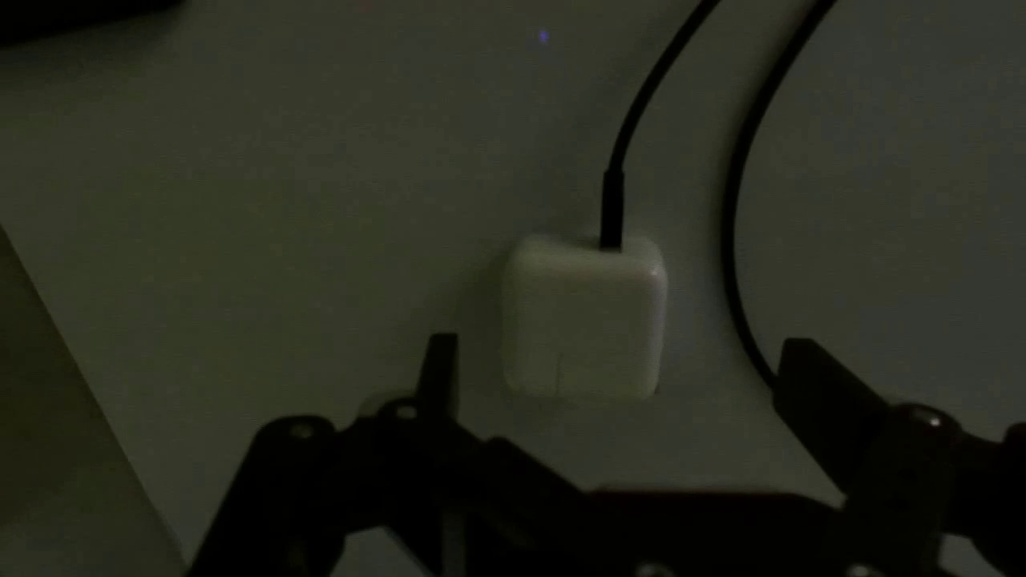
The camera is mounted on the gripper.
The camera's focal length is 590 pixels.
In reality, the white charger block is 4.4 cm wide.
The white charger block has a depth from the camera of 15.7 cm.
